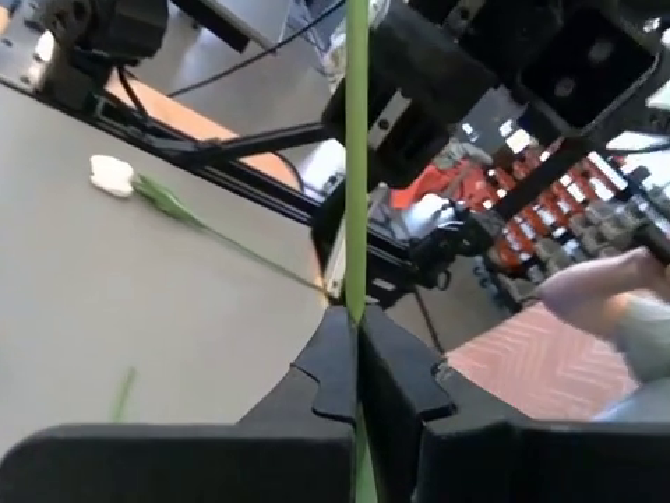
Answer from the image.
I want to know how far the green stem at x=358, y=152 is from the camera. I need it in millimetres. Tell me briefly. Roughly 94 millimeters from the viewpoint.
How far is point x=288, y=185 to the green stem at x=358, y=152 (millimetres)? Tell me briefly. About 603 millimeters, straight-line.
Which sits in front relative to the camera, point x=168, y=155 or point x=356, y=214? Answer in a sentence. Point x=356, y=214 is nearer the lens.
What is the depth value of point x=45, y=275 (millimetres)? Tell me briefly. 347 millimeters, roughly.
Which is at a greater distance from the camera, point x=496, y=329 or point x=465, y=333? Answer in a sentence. Point x=465, y=333 lies farther out.
What is the true 3D distance from point x=496, y=329 to point x=465, y=333 (millimetres)? Tell me briefly. roughly 733 millimeters
Estimate, in the real 3D scene, the distance from point x=356, y=214 to point x=355, y=380. I need it in millimetres. Answer in a sentence. That's roughly 37 millimeters.
